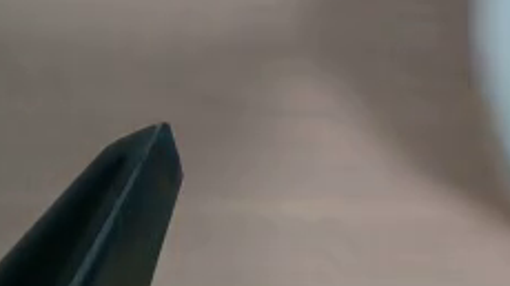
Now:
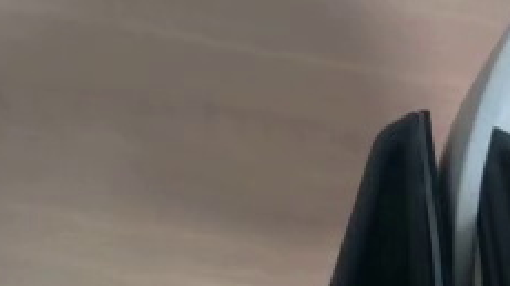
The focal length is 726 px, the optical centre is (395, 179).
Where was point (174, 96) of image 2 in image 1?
[223, 45]
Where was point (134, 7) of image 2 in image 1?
out of view
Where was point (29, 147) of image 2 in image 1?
[70, 130]
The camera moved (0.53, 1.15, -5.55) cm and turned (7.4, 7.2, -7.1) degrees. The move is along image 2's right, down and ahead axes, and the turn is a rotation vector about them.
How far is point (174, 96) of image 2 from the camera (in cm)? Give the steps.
In image 1: (223, 45)
Lens distortion: small
With the camera's turn undone = (223, 45) rotated by (-7.4, -7.2, 7.1) degrees = (140, 111)
Shift in x = 140 − 174 = -34 px
Pixels from centre = 140 − 395 = -255 px
Depth = (focal length × move right − pixels from centre × move ahead) / shift = (726 × 0.53 − (-255) × (-5.55)) / (-34) = (384.78 − 1415.25) / (-34) = -1030.47 / (-34) = 30.3 cm
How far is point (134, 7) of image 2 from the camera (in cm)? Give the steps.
In image 1: out of view, so can't triangulate
Depth by eye ≈ 31.6 cm
